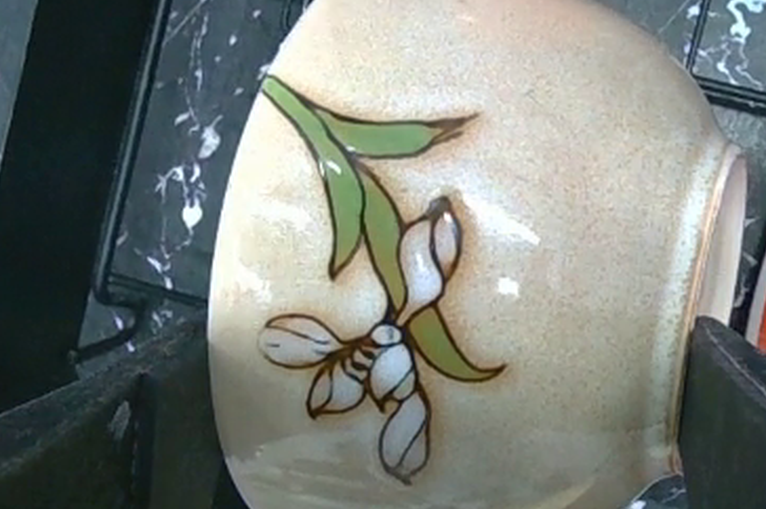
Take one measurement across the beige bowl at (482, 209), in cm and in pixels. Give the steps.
Real size ≈ 6.8 cm
Opposite edges: (224, 204), (687, 332)
Size in pixels = √((687 - 224)² + (332 - 204)²) = 480 px
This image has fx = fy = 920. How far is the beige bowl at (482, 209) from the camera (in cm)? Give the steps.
Distance from the camera = focal length × real size / size in pixels = 920 × 6.8 / 480 = 13.0 cm
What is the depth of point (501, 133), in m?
0.13
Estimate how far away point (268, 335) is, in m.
0.13
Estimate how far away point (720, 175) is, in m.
0.14
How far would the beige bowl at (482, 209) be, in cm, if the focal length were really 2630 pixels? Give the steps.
Distance from the camera = focal length × real size / size in pixels = 2630 × 6.8 / 480 = 37.3 cm
